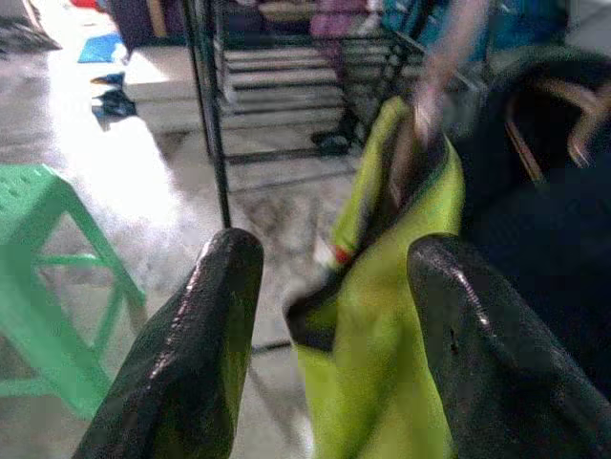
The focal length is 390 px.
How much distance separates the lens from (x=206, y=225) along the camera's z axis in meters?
1.140

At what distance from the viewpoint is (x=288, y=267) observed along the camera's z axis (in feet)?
3.435

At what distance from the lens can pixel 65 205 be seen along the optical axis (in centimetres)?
70.4

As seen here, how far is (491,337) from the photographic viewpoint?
6.1 centimetres

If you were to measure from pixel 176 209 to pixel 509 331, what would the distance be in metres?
1.208

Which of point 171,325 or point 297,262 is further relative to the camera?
point 297,262

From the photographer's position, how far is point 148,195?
1224 mm

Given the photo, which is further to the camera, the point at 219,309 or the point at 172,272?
the point at 172,272

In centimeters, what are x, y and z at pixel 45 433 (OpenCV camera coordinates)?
(-52.8, 40.4, 75.9)

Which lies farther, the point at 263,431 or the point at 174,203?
the point at 174,203

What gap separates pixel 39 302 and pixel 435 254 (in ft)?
2.309

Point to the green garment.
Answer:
[383, 334]

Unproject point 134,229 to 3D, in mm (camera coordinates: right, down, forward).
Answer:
(-513, -2, 1114)

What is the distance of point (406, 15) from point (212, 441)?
1146mm

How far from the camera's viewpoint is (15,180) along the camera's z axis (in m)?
0.655

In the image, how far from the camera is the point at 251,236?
9.7 cm

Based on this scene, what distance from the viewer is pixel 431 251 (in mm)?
86

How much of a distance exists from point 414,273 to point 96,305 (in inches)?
40.18
